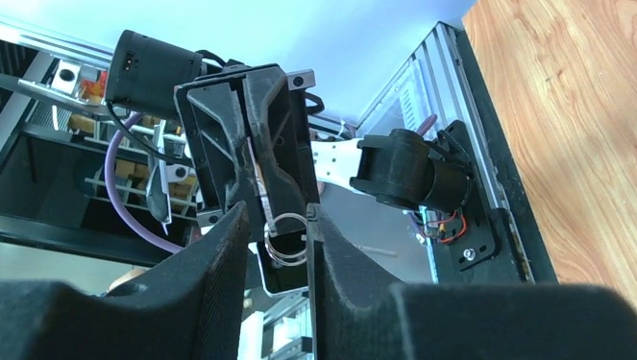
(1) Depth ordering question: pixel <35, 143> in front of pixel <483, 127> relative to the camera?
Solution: no
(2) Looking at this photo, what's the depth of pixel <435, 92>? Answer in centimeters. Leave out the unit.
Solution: 65.9
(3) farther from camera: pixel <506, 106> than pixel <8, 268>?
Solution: no
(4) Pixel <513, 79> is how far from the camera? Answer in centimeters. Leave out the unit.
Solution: 51.4
